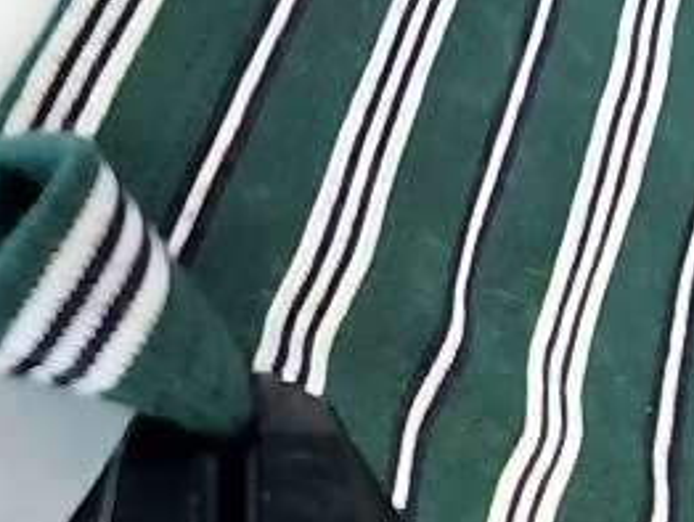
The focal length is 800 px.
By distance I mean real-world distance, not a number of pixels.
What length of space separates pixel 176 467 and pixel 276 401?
0.012 m

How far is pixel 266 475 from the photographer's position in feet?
0.223

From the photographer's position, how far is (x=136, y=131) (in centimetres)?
10.6

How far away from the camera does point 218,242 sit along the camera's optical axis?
0.107 m

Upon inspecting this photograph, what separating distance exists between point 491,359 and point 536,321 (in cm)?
1.1

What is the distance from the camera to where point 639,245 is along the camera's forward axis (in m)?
0.145

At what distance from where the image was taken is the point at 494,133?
13.8cm

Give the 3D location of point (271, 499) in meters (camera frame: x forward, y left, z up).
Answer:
(0.066, 0.006, -0.020)

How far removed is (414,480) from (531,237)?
4.6cm

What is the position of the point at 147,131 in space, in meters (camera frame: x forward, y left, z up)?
(0.107, 0.027, 0.017)

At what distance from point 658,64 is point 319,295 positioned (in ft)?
0.294

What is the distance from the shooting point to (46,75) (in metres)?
0.107

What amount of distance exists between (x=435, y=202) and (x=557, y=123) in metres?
0.032

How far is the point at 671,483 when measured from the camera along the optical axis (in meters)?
0.134

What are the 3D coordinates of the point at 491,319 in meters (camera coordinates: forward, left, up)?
(0.126, -0.022, -0.009)

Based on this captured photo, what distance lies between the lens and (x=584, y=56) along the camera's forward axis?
153 mm

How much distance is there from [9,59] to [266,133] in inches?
1.46

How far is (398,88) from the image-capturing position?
131 millimetres
